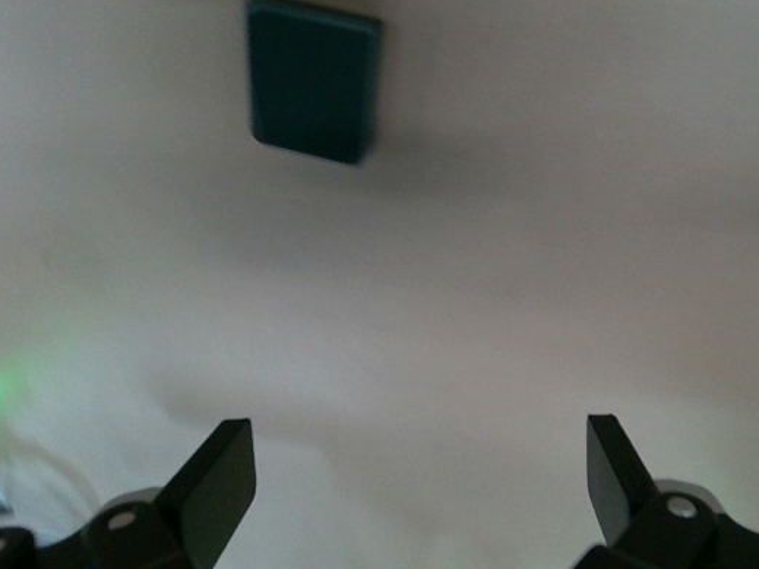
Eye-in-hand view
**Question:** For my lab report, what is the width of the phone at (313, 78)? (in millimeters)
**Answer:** 72 millimeters.

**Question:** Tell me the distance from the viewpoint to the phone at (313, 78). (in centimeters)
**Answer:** 30.0 centimeters.

